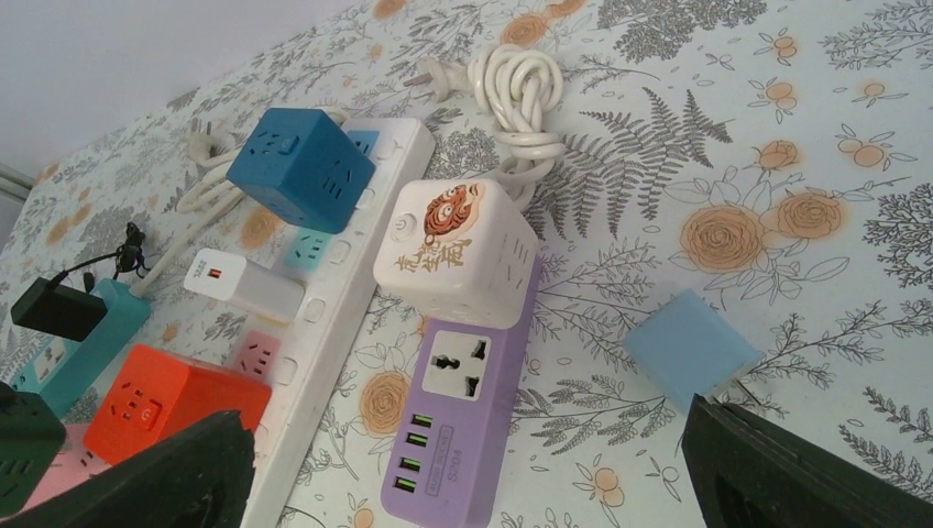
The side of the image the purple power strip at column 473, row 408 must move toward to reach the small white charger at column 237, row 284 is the left.
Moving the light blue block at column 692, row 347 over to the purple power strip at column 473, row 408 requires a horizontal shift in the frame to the left.
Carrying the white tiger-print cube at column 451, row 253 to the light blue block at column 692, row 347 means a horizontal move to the right in the frame.
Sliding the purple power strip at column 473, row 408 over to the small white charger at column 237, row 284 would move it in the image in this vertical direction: up.
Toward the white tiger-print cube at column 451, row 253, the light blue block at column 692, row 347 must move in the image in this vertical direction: up.
